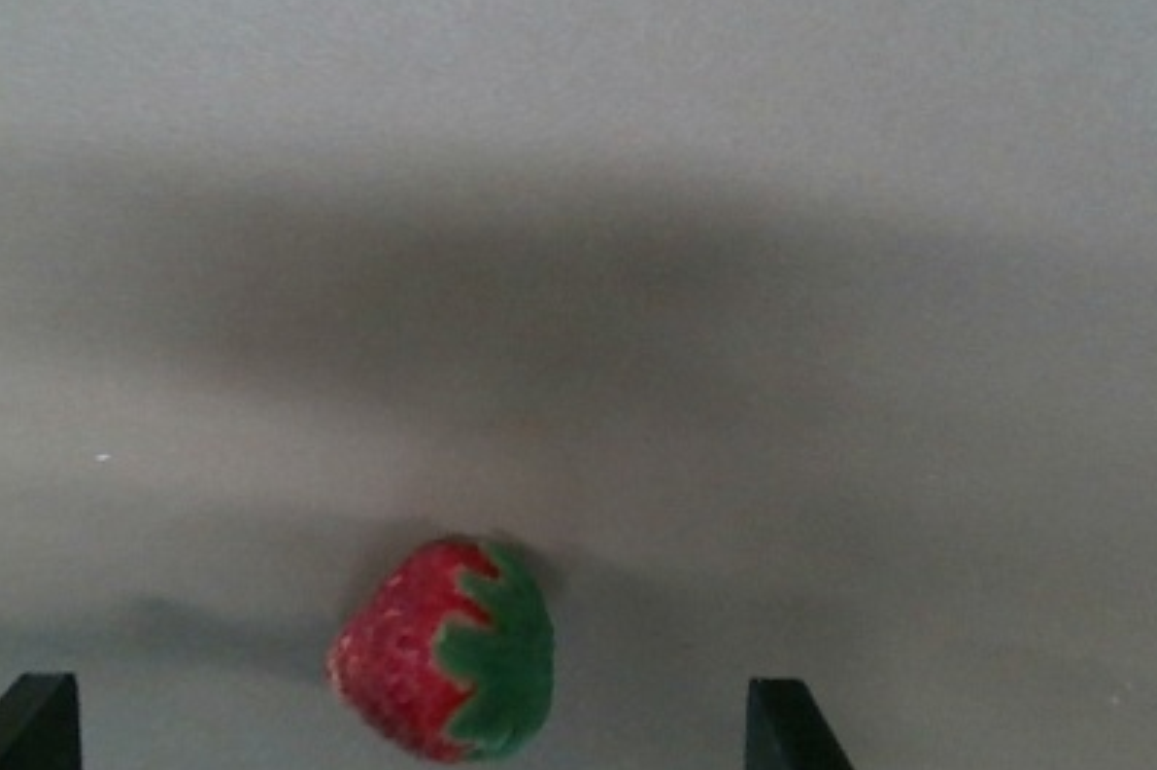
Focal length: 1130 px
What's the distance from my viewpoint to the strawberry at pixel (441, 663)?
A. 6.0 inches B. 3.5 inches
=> A
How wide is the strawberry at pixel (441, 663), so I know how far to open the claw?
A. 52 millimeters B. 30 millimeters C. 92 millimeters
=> B
